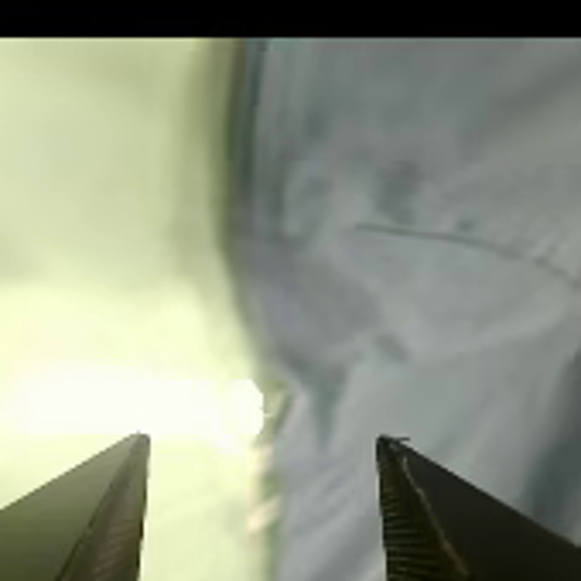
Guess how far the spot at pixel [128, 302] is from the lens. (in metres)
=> Approximately 0.205 m.
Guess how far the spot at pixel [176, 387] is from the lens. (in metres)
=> Approximately 0.227 m.
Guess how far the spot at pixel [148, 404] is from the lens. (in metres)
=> Approximately 0.224 m.
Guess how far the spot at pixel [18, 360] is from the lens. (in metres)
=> Approximately 0.195 m.
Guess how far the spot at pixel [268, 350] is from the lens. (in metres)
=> Approximately 0.239 m.
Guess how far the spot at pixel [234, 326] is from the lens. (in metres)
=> Approximately 0.228 m.
